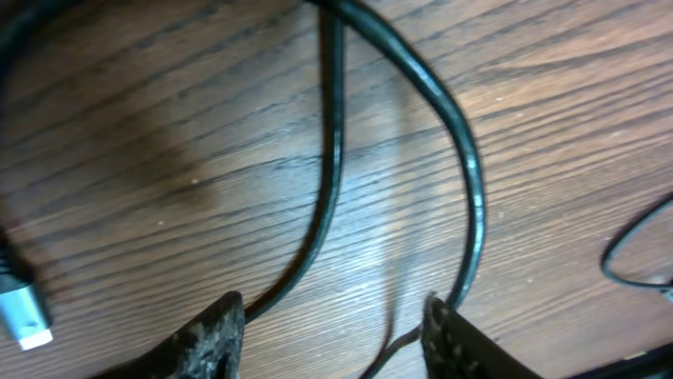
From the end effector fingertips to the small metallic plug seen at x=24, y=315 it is 3.8 inches.
